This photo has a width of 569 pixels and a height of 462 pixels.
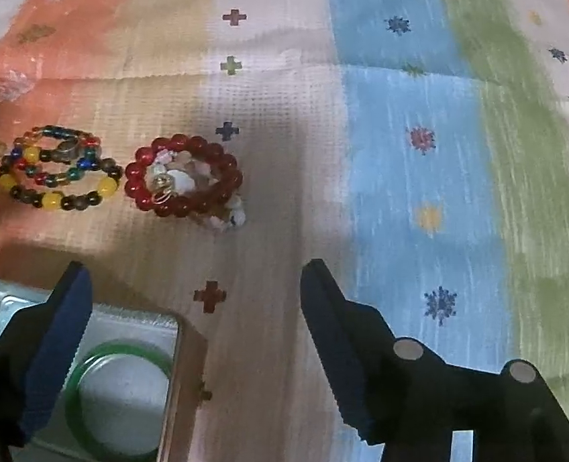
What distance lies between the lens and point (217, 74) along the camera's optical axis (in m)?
0.29

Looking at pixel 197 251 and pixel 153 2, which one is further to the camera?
pixel 153 2

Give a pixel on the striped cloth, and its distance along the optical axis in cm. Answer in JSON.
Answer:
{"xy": [406, 68], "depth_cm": 29.9}

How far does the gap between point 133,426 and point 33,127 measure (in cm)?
23.0

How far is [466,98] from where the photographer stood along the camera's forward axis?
0.29m

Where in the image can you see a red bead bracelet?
[184, 175]

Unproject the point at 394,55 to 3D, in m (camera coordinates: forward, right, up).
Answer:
(0.304, 0.093, 0.136)

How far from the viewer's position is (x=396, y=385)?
0.254ft

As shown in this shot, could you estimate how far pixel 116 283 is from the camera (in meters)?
0.24

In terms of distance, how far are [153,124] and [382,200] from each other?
168 millimetres

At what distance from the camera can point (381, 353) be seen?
84 mm

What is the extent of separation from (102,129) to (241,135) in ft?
0.34

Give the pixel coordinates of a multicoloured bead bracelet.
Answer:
(58, 168)

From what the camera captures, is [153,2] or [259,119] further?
[153,2]

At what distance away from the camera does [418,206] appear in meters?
0.26

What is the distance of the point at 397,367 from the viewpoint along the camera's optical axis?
8.0 centimetres

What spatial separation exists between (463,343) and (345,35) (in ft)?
0.81

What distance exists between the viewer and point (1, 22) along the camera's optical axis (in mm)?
305

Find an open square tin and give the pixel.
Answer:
[64, 403]

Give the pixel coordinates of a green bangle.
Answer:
(119, 403)

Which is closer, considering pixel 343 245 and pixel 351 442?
pixel 351 442

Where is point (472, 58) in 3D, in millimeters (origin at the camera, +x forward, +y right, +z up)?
(312, 171, 140)
